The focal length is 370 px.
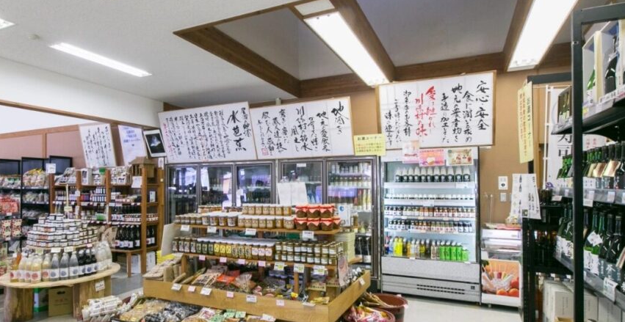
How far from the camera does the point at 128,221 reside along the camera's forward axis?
6.65 meters

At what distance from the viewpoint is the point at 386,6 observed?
5964 millimetres

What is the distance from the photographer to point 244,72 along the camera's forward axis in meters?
5.17

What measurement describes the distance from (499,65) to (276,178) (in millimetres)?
3746

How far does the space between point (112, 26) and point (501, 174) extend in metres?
5.35

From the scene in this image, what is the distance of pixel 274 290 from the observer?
3.63 metres

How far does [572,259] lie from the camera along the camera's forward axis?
70.2 inches

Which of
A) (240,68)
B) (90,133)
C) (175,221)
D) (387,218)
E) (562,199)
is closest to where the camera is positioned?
(562,199)

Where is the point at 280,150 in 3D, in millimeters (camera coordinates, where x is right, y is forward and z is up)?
(-535, 6195, 169)

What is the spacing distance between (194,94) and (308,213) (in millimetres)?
3817

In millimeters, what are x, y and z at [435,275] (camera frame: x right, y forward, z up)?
(1688, 5285, -1582)

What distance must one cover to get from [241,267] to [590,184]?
338 centimetres

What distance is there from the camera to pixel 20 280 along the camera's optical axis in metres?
4.15

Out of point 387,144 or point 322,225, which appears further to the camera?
point 387,144

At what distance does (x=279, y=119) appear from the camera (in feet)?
20.0

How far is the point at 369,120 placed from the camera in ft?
21.1

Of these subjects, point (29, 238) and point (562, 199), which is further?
point (29, 238)

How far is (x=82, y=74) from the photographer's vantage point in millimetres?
5029

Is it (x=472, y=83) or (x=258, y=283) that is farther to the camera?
(x=472, y=83)

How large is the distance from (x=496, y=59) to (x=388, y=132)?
187cm

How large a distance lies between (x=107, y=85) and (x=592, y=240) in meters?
6.06

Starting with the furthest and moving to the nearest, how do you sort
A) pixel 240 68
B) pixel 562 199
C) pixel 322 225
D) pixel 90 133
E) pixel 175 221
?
pixel 90 133
pixel 240 68
pixel 175 221
pixel 322 225
pixel 562 199

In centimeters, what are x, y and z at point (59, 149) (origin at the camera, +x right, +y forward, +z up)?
(-588, 830, 27)
